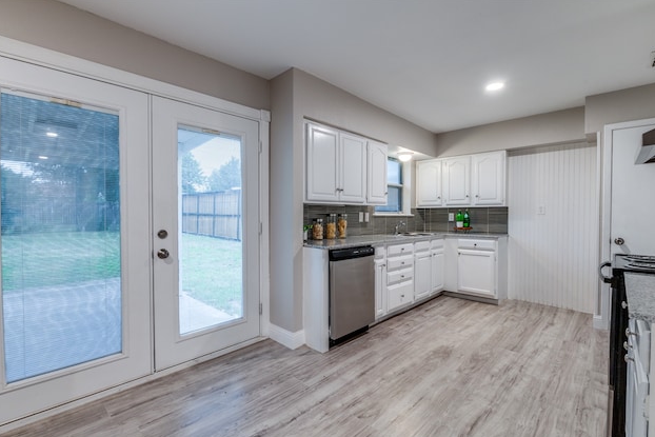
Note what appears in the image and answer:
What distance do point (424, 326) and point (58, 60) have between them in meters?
3.76

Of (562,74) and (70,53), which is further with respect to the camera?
(562,74)

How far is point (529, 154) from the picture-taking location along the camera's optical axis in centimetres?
420

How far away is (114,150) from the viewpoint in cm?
210

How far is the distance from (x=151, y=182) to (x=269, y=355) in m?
1.71

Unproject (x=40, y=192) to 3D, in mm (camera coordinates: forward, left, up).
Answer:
(1845, 1750, 160)

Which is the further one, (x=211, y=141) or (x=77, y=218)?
(x=211, y=141)

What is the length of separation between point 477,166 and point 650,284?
3.40 m

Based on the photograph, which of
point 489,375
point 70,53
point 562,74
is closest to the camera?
point 70,53

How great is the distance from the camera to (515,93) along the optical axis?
325 centimetres

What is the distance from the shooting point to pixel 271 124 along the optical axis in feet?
9.69

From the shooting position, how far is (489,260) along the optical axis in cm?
404

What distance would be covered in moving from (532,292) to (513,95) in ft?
8.87

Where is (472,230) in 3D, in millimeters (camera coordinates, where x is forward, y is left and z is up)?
(4716, -2289, -185)

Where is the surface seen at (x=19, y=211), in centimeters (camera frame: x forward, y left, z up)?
(178, 181, 4)

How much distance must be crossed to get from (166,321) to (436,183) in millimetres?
4140

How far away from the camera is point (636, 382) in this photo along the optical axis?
1.09m

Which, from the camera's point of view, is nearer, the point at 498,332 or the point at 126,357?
the point at 126,357

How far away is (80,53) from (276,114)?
4.76 ft

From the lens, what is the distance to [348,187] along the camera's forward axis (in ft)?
10.9

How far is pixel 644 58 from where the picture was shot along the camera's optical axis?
8.21 feet

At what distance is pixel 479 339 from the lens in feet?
9.57

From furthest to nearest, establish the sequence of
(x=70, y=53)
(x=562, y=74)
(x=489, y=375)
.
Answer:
(x=562, y=74) → (x=489, y=375) → (x=70, y=53)
